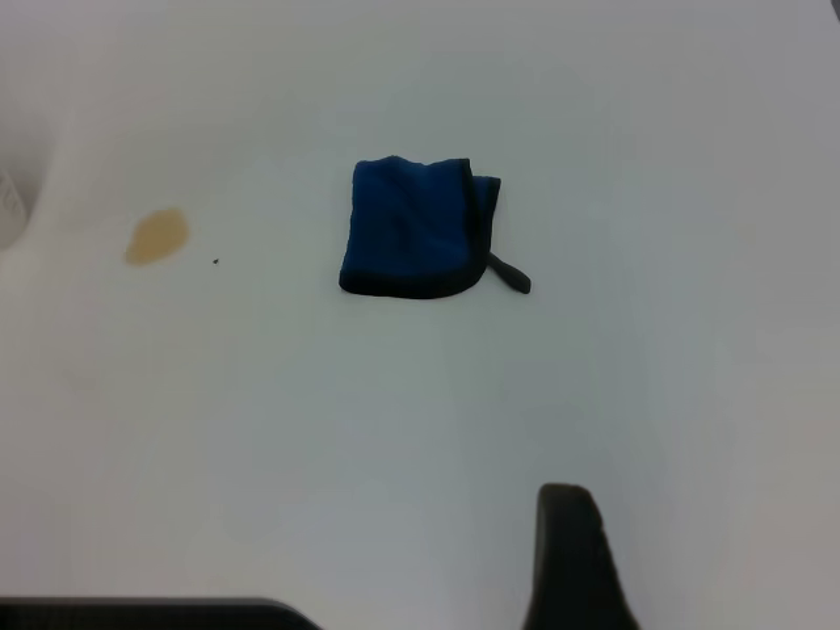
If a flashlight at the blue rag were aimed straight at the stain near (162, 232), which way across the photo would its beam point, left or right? left
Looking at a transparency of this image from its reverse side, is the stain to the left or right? right
